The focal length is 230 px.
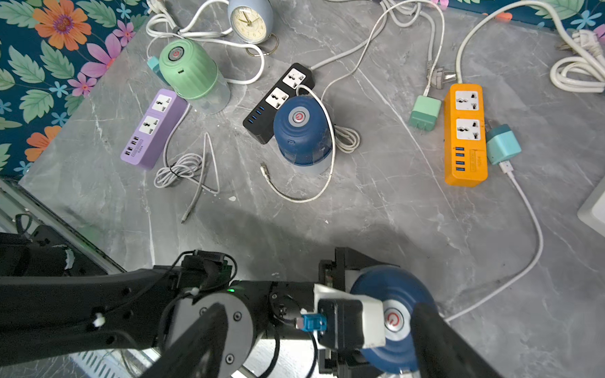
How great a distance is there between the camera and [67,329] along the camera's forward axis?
176 mm

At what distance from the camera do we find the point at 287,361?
0.33 meters

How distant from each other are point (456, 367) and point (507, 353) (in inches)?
13.53

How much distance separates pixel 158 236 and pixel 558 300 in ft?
2.04

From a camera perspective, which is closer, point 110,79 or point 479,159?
point 479,159

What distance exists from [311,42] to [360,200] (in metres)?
0.35

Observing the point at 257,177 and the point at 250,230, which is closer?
the point at 250,230

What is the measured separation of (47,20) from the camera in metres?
0.53

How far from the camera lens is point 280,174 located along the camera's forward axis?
42.0cm

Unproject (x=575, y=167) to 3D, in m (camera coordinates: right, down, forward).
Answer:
(0.414, -0.030, 0.325)

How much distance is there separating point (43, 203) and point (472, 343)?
82.3cm

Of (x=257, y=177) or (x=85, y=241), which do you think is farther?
(x=85, y=241)

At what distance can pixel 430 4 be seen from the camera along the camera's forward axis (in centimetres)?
44.4

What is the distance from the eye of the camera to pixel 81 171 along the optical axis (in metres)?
0.52

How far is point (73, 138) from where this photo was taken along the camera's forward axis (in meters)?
0.55

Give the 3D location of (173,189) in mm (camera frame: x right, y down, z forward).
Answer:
(-249, 0, 456)

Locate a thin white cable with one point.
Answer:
[333,152]

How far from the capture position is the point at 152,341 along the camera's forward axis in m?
0.22
